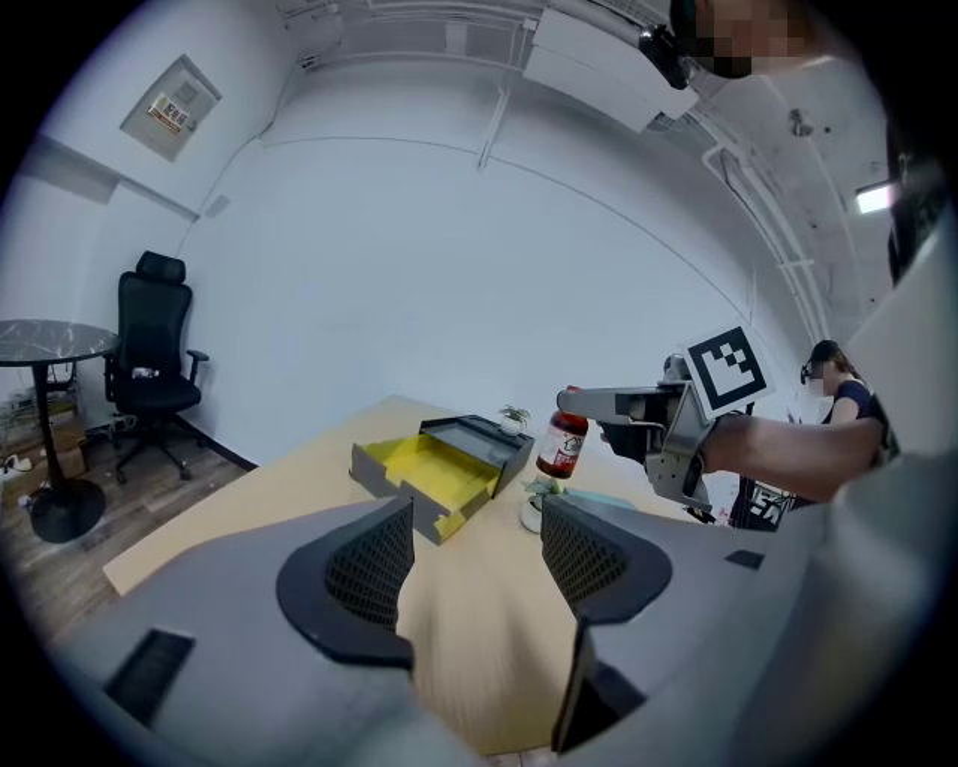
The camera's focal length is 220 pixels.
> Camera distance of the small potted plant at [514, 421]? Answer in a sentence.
That's 0.591 metres.
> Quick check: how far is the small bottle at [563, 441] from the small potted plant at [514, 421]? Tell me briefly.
Around 0.372 metres.
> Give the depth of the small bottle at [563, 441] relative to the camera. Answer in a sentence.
Its depth is about 0.221 metres.
